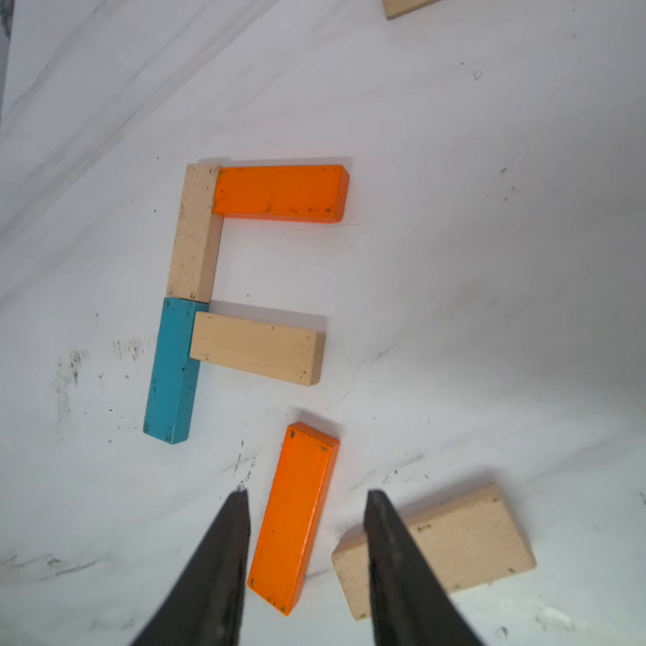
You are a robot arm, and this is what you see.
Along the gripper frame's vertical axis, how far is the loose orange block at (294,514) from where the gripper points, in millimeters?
down 96mm
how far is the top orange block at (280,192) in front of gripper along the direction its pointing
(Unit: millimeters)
165mm
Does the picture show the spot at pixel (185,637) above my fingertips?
no
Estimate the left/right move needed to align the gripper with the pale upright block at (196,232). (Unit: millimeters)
left 75mm
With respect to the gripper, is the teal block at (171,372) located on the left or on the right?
left
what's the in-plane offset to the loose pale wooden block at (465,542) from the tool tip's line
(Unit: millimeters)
right 71mm, down 69mm
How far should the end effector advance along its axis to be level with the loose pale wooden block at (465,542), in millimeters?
38mm
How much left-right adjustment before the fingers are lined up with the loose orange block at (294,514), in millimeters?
left 7mm
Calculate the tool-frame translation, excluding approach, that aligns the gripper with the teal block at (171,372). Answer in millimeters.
left 90mm, down 56mm
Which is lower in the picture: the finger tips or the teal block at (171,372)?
the finger tips
